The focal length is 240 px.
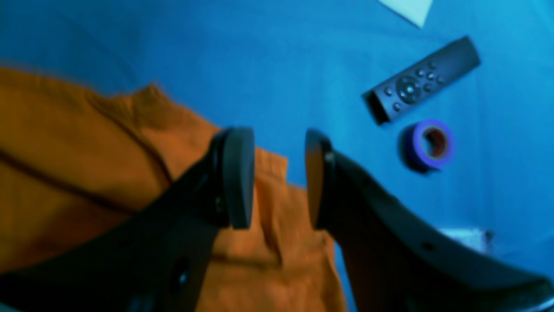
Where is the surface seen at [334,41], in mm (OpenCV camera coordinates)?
(58, -116, 241)

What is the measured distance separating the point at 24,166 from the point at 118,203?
68 mm

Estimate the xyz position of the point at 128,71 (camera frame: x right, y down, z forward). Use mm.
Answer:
(-120, -68, 190)

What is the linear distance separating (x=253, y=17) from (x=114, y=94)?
0.14 meters

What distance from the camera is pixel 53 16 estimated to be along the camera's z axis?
18.0 cm

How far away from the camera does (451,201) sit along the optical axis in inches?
10.35

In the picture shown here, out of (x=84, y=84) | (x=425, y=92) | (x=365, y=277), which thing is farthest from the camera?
(x=425, y=92)

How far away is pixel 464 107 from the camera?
279 mm

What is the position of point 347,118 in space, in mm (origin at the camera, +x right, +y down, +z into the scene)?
(71, -38, 238)

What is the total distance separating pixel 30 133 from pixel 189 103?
4.52 inches

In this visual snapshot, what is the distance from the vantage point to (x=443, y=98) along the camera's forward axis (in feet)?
0.89

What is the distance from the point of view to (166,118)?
19.5 centimetres

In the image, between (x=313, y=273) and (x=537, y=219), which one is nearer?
(x=313, y=273)

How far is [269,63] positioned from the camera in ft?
0.72

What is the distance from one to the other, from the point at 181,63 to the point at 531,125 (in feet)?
1.40

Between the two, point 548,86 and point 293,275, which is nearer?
point 293,275

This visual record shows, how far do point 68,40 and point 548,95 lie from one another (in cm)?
54.6

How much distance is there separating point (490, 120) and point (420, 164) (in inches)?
5.03

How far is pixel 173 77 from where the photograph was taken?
0.646 feet

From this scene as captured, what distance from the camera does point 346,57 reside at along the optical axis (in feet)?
0.80

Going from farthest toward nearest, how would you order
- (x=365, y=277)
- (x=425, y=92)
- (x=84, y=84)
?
(x=425, y=92) → (x=84, y=84) → (x=365, y=277)

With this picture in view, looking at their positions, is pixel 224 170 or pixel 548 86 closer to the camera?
pixel 224 170

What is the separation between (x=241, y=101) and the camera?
21.1 centimetres
